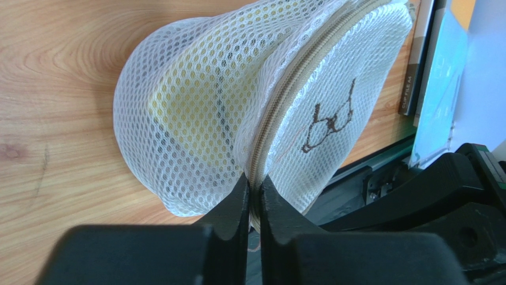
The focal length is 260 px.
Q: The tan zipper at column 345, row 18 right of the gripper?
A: Yep.
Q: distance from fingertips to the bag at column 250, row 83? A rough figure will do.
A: 0.05 m.
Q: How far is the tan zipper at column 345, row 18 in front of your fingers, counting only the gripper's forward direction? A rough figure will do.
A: 0.03 m.
